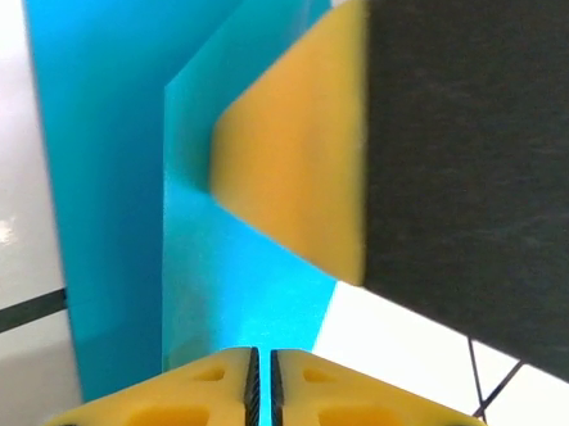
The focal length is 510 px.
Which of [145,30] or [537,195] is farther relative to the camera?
[145,30]

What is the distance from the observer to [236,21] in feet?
0.412

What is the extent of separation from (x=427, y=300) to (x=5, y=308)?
72 mm

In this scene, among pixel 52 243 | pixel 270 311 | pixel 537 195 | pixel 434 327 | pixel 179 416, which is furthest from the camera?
pixel 434 327

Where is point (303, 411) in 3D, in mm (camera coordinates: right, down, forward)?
(3, 27, 70)

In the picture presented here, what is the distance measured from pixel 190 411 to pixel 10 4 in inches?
3.12

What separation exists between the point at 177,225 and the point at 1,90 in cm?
4.3

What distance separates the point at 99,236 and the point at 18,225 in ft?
0.052

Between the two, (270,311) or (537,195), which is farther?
(270,311)

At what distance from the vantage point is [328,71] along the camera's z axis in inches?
2.46

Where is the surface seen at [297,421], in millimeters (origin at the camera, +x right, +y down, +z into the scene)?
(2, 27, 67)

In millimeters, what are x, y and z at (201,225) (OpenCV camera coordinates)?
(-19, 3, 115)

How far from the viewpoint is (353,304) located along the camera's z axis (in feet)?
0.515

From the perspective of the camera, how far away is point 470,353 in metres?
0.206

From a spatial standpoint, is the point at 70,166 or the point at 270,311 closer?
the point at 70,166

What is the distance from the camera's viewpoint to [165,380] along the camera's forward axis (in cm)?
7.8

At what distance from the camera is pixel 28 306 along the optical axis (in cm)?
9.1

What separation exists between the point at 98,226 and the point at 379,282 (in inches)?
2.50

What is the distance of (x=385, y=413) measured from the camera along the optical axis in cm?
7.3

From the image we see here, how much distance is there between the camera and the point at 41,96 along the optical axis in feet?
0.307

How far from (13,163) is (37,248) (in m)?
0.016

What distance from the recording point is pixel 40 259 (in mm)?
93

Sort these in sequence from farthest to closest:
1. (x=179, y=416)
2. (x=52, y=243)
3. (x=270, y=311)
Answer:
(x=270, y=311)
(x=52, y=243)
(x=179, y=416)
